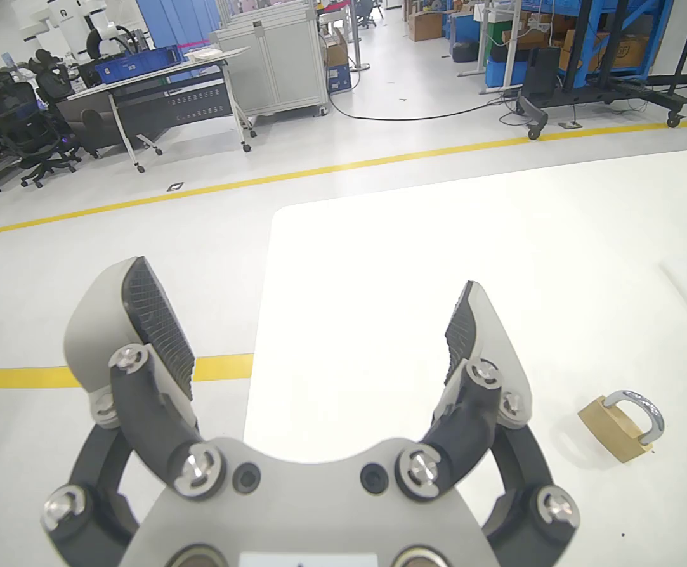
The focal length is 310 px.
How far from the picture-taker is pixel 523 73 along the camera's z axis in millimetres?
2391

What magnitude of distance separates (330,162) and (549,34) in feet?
7.150

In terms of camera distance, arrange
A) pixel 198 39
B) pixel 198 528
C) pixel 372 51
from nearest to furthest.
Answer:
1. pixel 198 528
2. pixel 198 39
3. pixel 372 51

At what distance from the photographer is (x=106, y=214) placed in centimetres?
193.6

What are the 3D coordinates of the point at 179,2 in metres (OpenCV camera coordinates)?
(-1.963, -3.387, 3.165)

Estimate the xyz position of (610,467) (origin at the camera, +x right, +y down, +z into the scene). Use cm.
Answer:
(20.5, 14.1, 23.5)

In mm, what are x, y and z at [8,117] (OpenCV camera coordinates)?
(-2901, -1435, 2127)

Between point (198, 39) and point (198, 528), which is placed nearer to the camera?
point (198, 528)

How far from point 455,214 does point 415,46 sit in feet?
15.413

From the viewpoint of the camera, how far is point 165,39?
10.311 feet

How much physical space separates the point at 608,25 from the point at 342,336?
10.502 feet

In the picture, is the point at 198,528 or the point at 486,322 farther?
the point at 486,322

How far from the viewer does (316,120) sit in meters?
2.616

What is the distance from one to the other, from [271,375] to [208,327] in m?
0.992

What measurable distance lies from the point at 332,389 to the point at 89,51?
350.3 centimetres

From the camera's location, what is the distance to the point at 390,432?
0.884 ft

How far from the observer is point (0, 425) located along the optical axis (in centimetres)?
94.8

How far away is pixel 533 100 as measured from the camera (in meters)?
1.942

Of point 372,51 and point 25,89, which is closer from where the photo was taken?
point 25,89

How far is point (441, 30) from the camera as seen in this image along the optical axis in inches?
166.16

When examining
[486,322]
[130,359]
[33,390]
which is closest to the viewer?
[130,359]

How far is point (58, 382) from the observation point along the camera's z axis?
1.057 metres

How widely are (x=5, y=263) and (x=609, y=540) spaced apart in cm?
283.3
